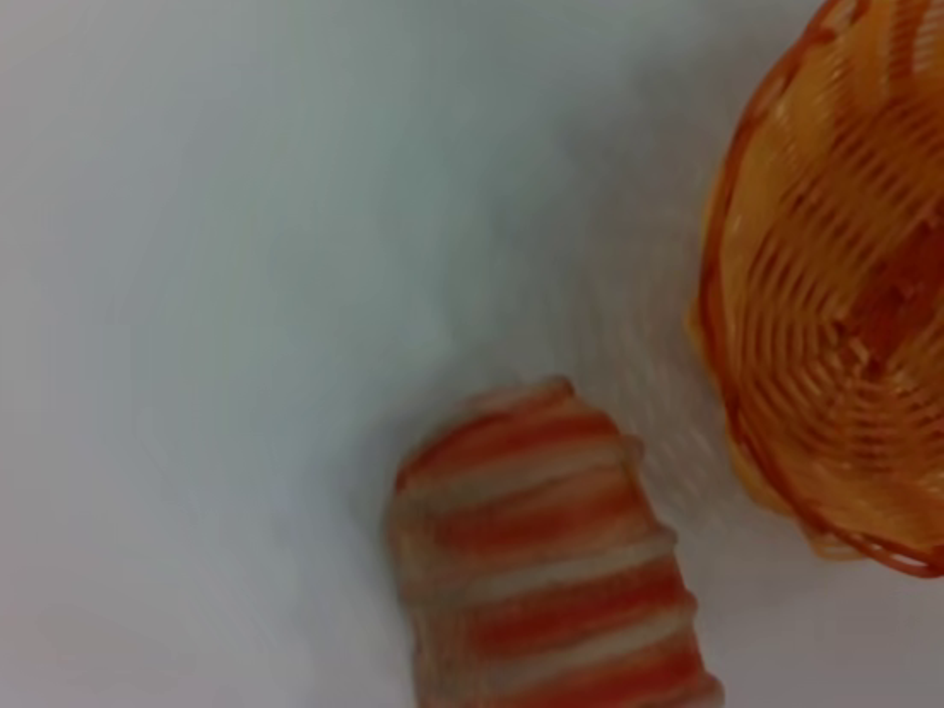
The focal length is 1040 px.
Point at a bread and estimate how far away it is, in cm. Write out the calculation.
Position in the image: (551, 573)
Edge pixels: (396, 588), (674, 536)
Size in pixels = sqrt((674 - 396)^2 + (588 - 536)^2) = 283 px
True size: about 6.2 cm
Depth = focal length * true size / size in pixels = 1040 * 6.2 / 283 = 22.8 cm
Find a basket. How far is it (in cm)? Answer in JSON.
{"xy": [859, 281], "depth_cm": 27.4}
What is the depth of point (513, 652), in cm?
21.1
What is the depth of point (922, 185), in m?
0.285
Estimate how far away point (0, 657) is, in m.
0.225
